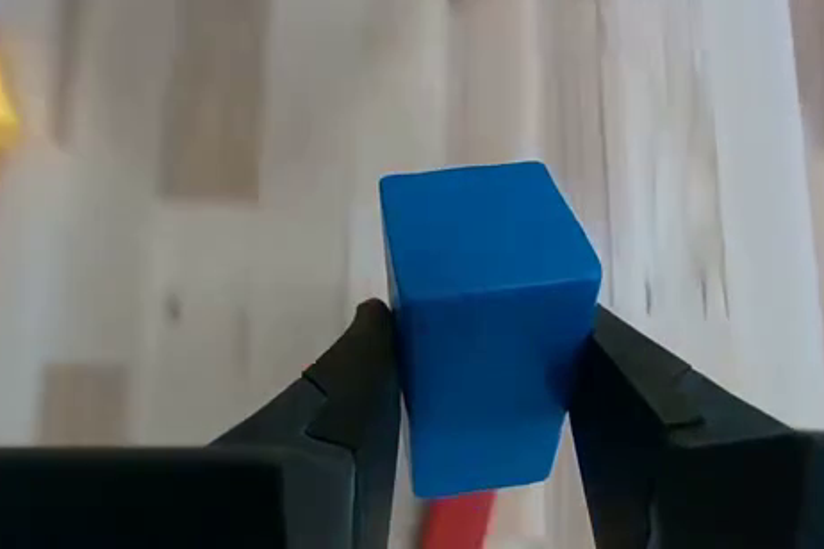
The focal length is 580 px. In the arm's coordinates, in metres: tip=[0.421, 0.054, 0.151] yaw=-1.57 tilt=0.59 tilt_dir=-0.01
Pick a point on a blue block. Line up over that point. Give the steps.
Blue block: at (489, 309)
Where the gripper would land: (463, 329)
Gap right in the picture ~ 0.001 m
Gap up in the picture ~ 0.001 m
Picture right, in the arm's axes = (cos(yaw), sin(yaw)) = (cos(-1.57), sin(-1.57)) = (0.001, -1.000)
Picture up, in the arm's axes = (-sin(yaw), cos(yaw)) = (1.000, 0.001)
Move = gap right * picture right + gap up * picture up = 0.001 * (0.001, -1.000) + 0.001 * (1.000, 0.001) = (0.001, -0.001) m
Goal = tip + move = (0.421, 0.054) + (0.001, -0.001) = (0.422, 0.053) m
Distance to move = sqrt(0.001**2 + (-0.001)**2) = 0.001 m
Lined up to begin with (within 0.02 m)? 0.001 < 0.02, so yes
